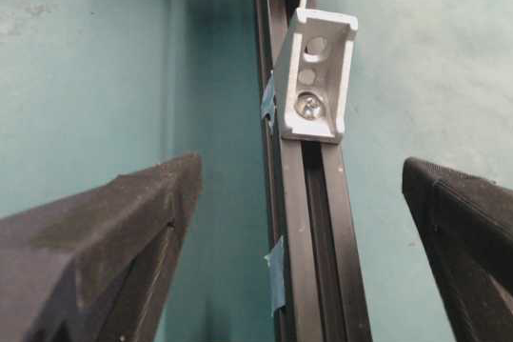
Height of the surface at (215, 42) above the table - 0 millimetres.
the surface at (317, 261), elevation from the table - 32 millimetres.
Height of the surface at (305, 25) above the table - 59 millimetres.
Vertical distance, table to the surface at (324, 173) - 35 millimetres.
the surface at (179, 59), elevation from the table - 0 millimetres.
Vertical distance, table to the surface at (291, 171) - 36 millimetres.
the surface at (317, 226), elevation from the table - 31 millimetres.
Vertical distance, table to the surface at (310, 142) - 35 millimetres.
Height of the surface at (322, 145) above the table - 35 millimetres.
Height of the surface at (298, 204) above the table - 36 millimetres.
